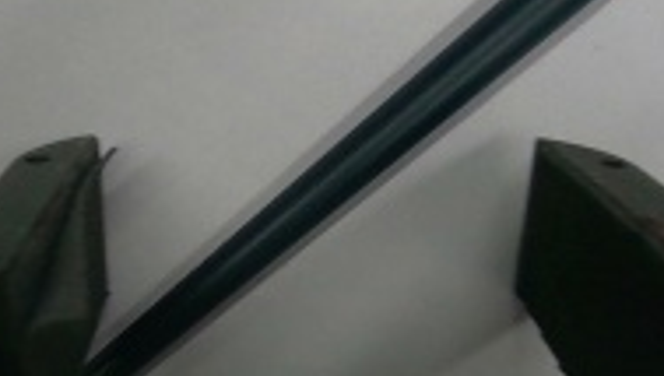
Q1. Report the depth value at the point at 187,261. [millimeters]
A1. 104mm

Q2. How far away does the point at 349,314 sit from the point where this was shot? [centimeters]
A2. 10.8cm

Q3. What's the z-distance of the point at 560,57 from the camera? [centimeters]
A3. 10.9cm

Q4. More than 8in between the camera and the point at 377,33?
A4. no

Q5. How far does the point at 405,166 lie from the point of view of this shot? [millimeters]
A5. 108mm

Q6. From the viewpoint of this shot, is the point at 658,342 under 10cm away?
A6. yes

